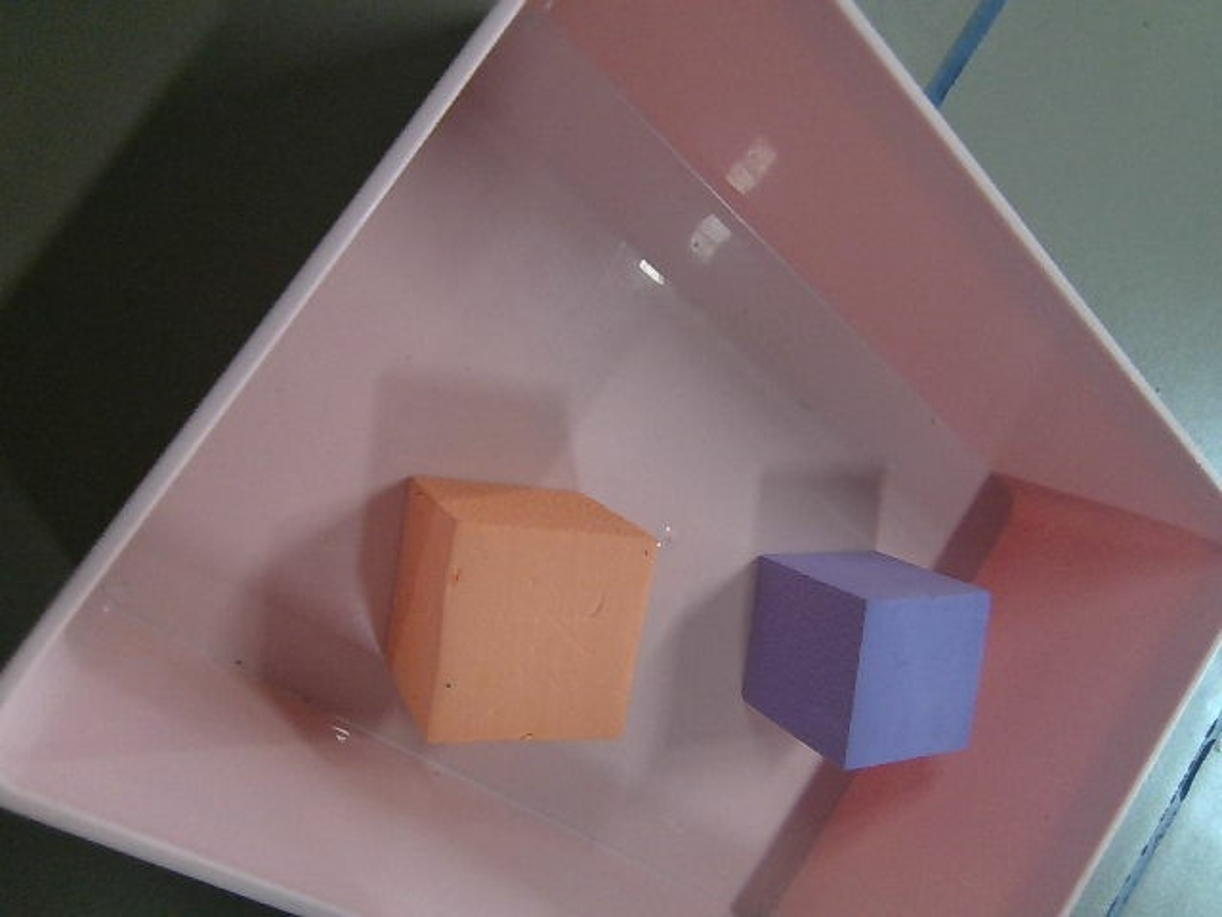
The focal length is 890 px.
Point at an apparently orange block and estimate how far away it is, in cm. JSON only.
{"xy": [524, 581], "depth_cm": 24.3}
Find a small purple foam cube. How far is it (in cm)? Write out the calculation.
Location: (867, 640)
Edge pixels: (748, 646), (977, 675)
Span in the image = √((977 - 748)² + (675 - 646)²) = 231 px
Actual span ≈ 8.4 cm
Distance from the camera = focal length × actual span / span in the image = 890 × 8.4 / 231 = 32.4 cm
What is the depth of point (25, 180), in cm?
23.0
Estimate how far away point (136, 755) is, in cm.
19.6
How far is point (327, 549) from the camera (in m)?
0.278
